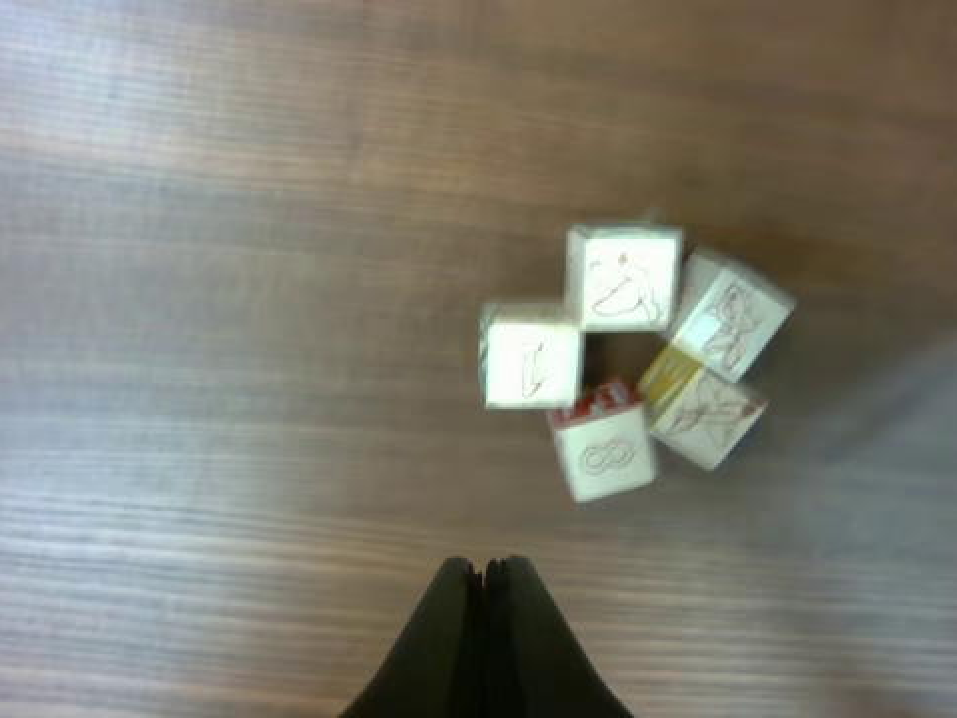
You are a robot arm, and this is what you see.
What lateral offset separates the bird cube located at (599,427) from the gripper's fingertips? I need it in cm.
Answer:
3.6 cm to the right
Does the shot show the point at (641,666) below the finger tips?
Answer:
yes
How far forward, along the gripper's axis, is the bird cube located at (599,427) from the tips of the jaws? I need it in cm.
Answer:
11.5 cm
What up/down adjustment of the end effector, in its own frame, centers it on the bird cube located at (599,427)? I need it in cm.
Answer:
4.4 cm down
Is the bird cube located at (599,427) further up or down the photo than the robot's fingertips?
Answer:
up
